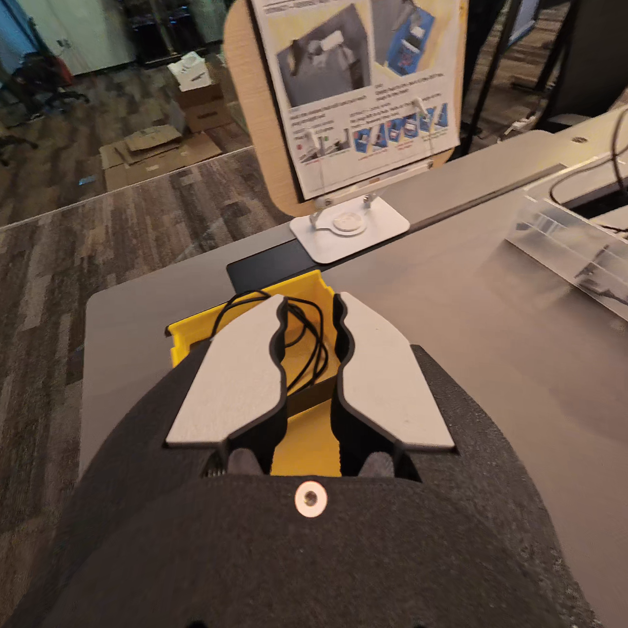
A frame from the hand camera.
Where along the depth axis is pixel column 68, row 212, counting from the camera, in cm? About 214.4 cm from the camera.
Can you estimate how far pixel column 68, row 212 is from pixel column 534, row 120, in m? My estimate is 3.884 m.
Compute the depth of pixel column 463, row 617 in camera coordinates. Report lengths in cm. The depth is 3.7 cm.
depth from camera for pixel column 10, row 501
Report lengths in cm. Pixel column 10, row 501 sits about 98.2 cm away.
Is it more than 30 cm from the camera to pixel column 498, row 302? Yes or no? Yes.
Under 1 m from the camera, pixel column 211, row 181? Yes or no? No.
